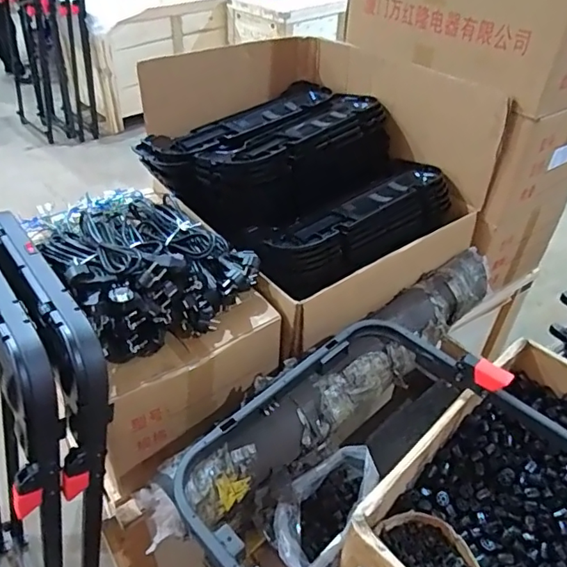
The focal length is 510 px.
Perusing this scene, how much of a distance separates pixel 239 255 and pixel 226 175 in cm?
19.3

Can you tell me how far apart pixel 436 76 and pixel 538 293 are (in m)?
1.783

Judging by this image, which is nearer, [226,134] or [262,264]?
[262,264]

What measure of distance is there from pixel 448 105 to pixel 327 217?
36.4 centimetres

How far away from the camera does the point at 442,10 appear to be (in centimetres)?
102.8

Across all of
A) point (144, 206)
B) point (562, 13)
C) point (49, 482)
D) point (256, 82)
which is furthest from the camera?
point (256, 82)

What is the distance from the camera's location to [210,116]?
4.283 feet

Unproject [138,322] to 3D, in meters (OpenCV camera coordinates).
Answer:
(-0.225, 0.060, 0.791)

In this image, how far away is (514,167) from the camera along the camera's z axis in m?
1.071

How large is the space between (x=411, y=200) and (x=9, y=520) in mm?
1382

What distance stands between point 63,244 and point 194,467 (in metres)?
0.471

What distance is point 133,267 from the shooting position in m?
0.814

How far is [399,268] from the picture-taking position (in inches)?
41.01

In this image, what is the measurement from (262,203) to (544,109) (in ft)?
1.885

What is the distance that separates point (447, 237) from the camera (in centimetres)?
111.0

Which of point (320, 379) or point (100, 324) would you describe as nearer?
point (100, 324)

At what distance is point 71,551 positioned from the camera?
1446 millimetres

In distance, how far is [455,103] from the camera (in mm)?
1074

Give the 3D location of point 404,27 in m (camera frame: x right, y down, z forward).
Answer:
(0.267, -0.567, 1.118)

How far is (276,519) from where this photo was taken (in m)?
0.826

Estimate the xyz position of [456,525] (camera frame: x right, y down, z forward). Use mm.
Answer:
(275, 383, 826)

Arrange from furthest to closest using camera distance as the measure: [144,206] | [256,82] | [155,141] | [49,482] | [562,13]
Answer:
[256,82] > [155,141] > [144,206] > [562,13] > [49,482]

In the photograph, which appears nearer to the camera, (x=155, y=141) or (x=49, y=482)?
(x=49, y=482)
